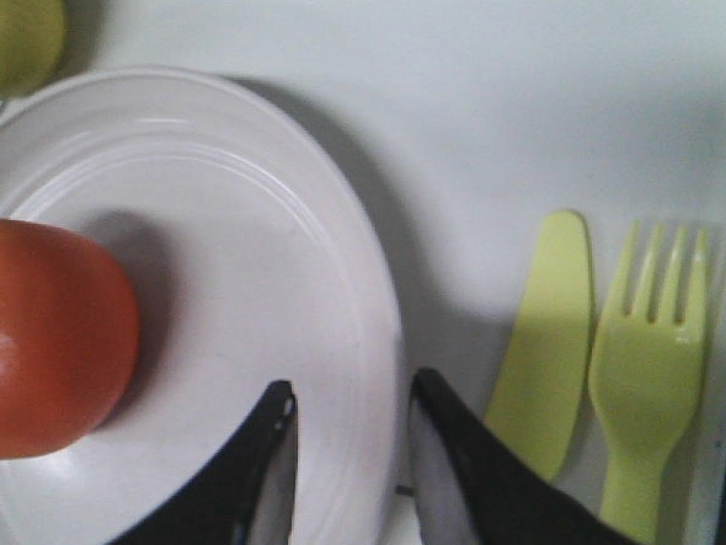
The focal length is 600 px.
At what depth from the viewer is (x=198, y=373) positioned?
0.197 metres

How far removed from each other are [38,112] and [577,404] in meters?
0.198

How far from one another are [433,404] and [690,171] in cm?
10.8

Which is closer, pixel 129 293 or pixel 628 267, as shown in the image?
pixel 628 267

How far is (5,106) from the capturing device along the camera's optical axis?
244 mm

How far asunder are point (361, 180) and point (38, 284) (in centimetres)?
9.6

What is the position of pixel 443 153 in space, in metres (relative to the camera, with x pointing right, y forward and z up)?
(0.025, 0.185, 0.037)

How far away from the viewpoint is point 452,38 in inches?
7.48

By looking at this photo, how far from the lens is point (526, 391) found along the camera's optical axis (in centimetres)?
16.3

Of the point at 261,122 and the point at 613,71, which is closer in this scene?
the point at 613,71

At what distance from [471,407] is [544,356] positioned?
0.024 metres

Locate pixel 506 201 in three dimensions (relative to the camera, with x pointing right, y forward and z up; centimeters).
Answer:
(4.2, 17.7, 2.1)

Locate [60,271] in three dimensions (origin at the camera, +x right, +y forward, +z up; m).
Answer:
(-0.083, 0.165, 0.000)

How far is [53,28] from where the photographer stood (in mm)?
219

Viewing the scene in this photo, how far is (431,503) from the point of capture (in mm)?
97

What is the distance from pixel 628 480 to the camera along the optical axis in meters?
0.150

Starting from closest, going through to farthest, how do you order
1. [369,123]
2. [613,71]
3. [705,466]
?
1. [705,466]
2. [613,71]
3. [369,123]

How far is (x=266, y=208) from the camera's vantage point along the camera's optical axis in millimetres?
201

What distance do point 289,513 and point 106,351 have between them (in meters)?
0.095

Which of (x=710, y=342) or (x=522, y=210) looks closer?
(x=710, y=342)

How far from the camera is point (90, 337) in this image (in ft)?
0.547

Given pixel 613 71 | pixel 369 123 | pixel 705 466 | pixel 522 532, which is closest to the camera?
pixel 522 532
